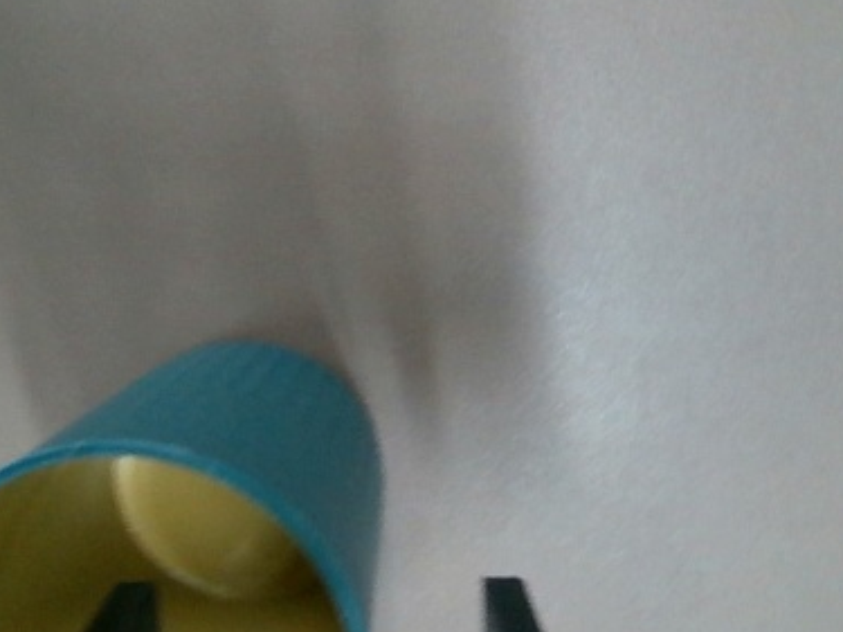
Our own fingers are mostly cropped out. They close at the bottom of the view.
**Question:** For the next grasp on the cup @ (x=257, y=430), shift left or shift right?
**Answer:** Left.

